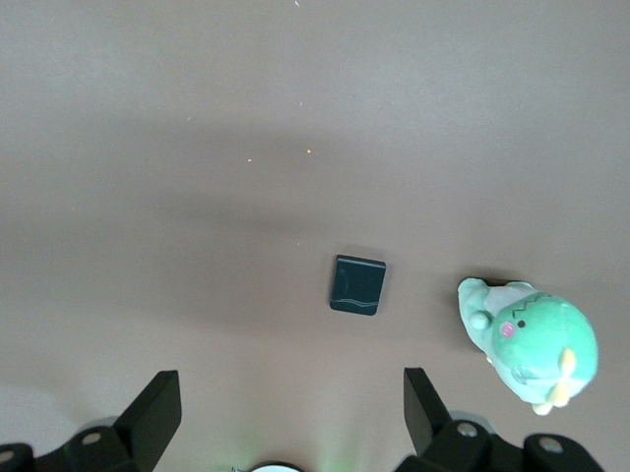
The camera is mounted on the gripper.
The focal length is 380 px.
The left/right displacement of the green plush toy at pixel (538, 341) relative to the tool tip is 24cm to the right.
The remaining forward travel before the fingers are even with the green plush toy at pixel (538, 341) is 22cm.
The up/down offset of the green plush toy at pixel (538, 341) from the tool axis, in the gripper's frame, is 7cm down.
